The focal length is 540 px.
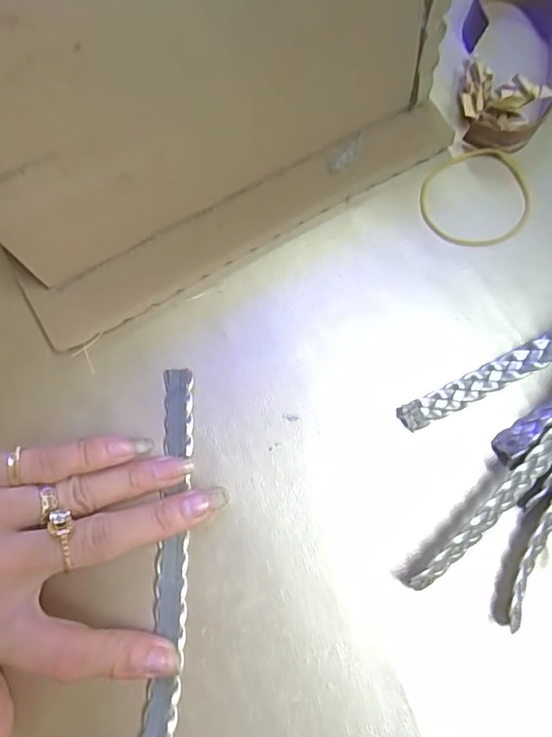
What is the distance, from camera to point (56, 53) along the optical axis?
170 millimetres

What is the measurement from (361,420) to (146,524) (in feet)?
0.32

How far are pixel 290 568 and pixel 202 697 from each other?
0.06 m

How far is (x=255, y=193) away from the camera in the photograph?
0.25 m

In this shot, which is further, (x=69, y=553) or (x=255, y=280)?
(x=255, y=280)

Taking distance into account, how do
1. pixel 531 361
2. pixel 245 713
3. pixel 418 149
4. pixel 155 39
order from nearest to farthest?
pixel 155 39, pixel 245 713, pixel 531 361, pixel 418 149

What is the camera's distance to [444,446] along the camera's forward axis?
9.32 inches

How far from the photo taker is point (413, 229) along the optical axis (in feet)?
0.84

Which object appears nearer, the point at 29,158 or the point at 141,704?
the point at 29,158

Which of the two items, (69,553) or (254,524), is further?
(254,524)

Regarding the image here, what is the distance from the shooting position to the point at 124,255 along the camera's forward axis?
241mm

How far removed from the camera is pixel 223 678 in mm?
212

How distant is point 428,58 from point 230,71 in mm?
93

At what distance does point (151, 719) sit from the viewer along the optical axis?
20.6 centimetres

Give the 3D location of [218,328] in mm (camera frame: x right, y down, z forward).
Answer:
(-26, -18, 245)

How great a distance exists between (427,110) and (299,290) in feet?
0.35

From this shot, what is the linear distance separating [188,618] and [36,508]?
74 millimetres

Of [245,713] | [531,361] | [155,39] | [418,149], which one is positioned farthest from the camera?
[418,149]

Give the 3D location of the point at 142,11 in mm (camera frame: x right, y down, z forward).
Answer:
(-42, -112, 171)

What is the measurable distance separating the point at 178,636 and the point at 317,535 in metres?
0.07

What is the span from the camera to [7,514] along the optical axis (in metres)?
0.20

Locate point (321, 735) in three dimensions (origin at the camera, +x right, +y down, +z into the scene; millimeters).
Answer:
(17, 139, 207)

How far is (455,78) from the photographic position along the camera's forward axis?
0.27 m
